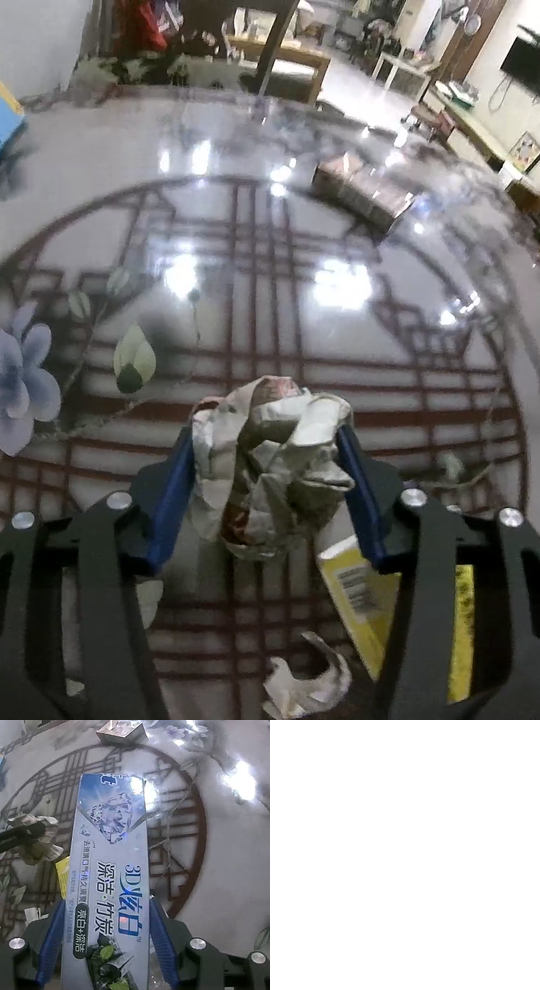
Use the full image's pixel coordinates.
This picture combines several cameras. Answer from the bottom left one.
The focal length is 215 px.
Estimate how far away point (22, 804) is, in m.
0.43
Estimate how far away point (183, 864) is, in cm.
23.9
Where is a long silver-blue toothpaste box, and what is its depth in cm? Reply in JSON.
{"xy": [109, 881], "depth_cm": 11.5}
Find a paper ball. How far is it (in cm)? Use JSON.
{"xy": [39, 846], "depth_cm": 27.3}
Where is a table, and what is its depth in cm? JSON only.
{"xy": [262, 825], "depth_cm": 21.3}
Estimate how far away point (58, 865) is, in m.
0.24
